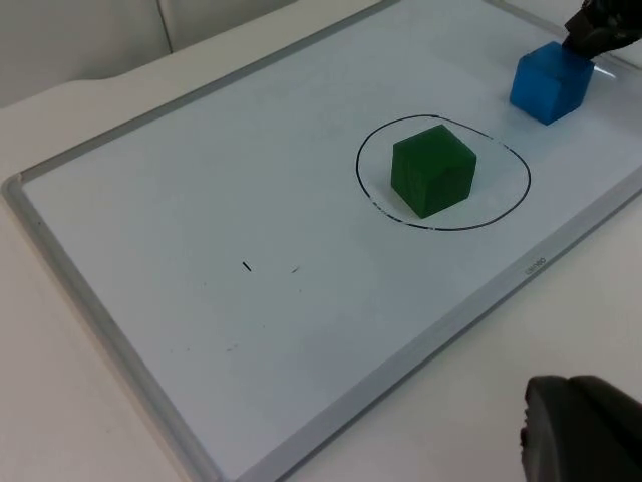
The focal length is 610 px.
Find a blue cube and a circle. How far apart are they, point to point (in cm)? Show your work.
Blue cube: at (552, 82), depth ≈ 57.5 cm
Circle: at (503, 180), depth ≈ 55.5 cm
Gap across the image ≈ 10.5 cm
Depth gap = 57.5 - 55.5 = 2.0 cm
Distance = √(gap across the image² + depth gap²) = √(10.5² + 2.0²) = 10.7 cm
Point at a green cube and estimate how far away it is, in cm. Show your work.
Pixel: (433, 165)
Opposite edges: (393, 188), (472, 152)
Size in pixels = √((472 - 393)² + (188 - 152)²) = 87 px
True size ≈ 7.4 cm
Depth = focal length · true size / size in pixels = 610 · 7.4 / 87 = 51.9 cm
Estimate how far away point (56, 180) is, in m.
0.583
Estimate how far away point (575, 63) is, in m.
0.578
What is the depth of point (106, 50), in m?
0.718
